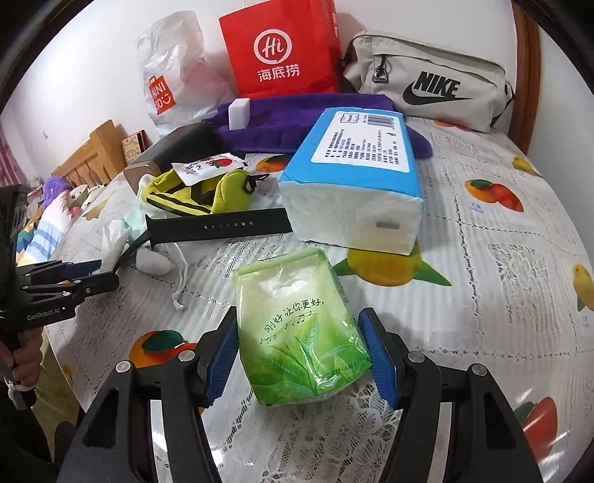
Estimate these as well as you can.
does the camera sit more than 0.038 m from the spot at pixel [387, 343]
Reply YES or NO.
YES

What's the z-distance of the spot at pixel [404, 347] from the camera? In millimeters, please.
Roughly 80 mm

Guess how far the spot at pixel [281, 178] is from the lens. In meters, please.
Roughly 0.137 m

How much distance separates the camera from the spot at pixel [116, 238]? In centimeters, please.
Roughly 18.5 cm

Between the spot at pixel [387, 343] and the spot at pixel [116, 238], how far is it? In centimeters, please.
Roughly 26.0 cm

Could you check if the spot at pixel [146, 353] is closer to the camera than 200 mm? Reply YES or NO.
YES

